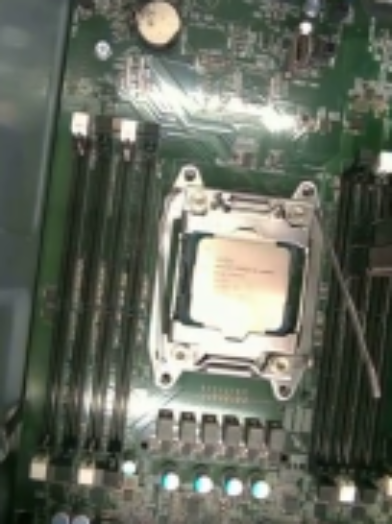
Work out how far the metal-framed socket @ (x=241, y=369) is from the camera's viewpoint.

Around 22.4 centimeters.

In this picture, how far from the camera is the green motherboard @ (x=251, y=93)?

Around 23.4 centimeters.

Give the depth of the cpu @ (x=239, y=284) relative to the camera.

Around 22.2 centimeters.

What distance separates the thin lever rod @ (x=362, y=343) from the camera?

Around 23.1 centimeters.

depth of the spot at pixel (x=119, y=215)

Around 22.3 centimeters.

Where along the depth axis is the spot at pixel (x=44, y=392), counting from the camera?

Around 22.0 centimeters.

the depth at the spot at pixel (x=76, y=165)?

Around 22.2 centimeters.

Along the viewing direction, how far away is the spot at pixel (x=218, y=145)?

Around 23.2 centimeters.

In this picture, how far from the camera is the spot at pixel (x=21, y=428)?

Around 21.9 centimeters.

